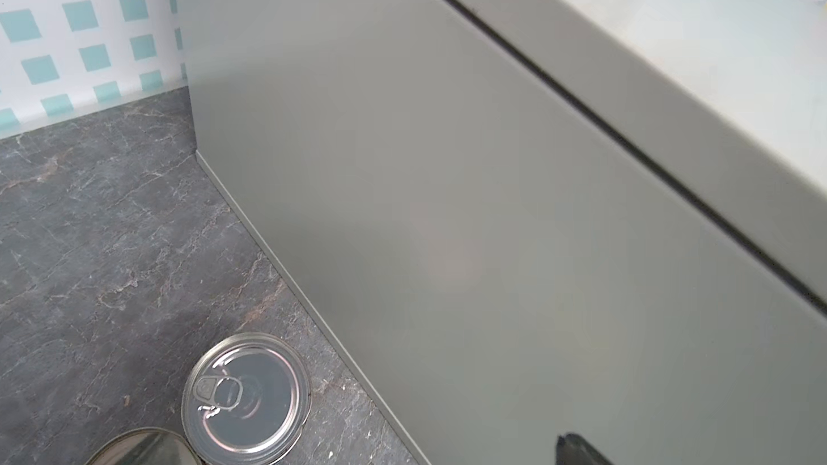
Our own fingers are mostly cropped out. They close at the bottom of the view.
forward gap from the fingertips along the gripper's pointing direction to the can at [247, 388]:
13.4 cm
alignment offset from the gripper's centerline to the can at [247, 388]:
left 7.7 cm, then down 11.7 cm
